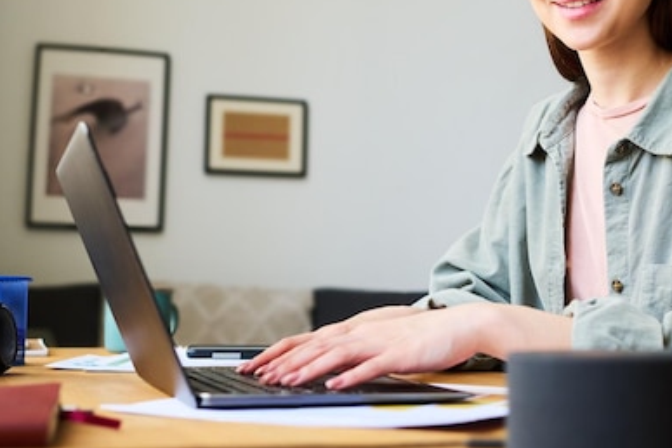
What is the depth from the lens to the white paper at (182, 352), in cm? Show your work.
Opposite edges: (46, 364), (242, 355)
Physical span parallel to the image plane ≈ 23.5 cm
Span in pixels = √((242 - 46)² + (364 - 355)²) = 196 px
Focal length ≈ 1030 px
Distance = focal length · physical span / span in pixels = 1030 · 23.5 / 196 = 123.5 cm
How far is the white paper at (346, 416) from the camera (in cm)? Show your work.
Opposite edges: (102, 409), (505, 391)
Physical span parallel to the image plane ≈ 28.1 cm
Span in pixels = √((505 - 102)² + (409 - 391)²) = 403 px
Distance = focal length · physical span / span in pixels = 1030 · 28.1 / 403 = 71.8 cm
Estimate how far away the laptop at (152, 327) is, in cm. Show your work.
Opposite edges: (76, 126), (464, 400)
Physical span parallel to the image plane ≈ 38.3 cm
Span in pixels = √((464 - 76)² + (400 - 126)²) = 475 px
Distance = focal length · physical span / span in pixels = 1030 · 38.3 / 475 = 83.1 cm
